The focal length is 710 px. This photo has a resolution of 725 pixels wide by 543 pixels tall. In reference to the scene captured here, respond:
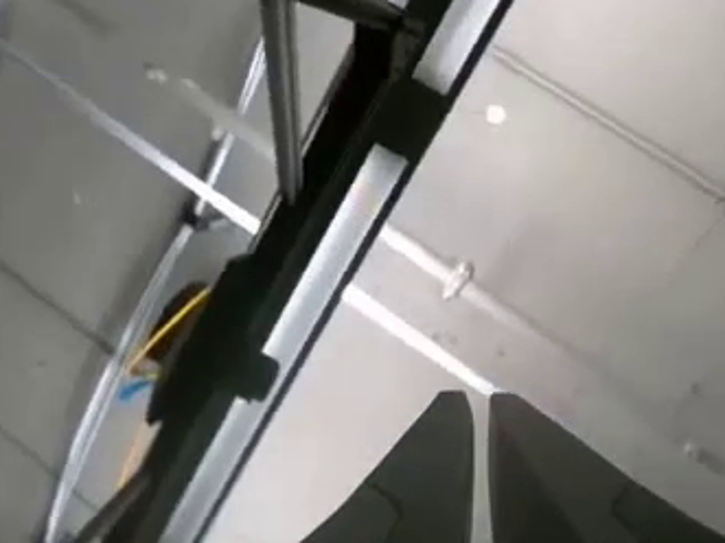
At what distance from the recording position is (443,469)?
7.6cm

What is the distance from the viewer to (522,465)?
8.2 cm

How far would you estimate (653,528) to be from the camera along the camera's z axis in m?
0.062

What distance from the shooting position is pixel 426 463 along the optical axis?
76mm

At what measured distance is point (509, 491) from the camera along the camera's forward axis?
8.8 centimetres
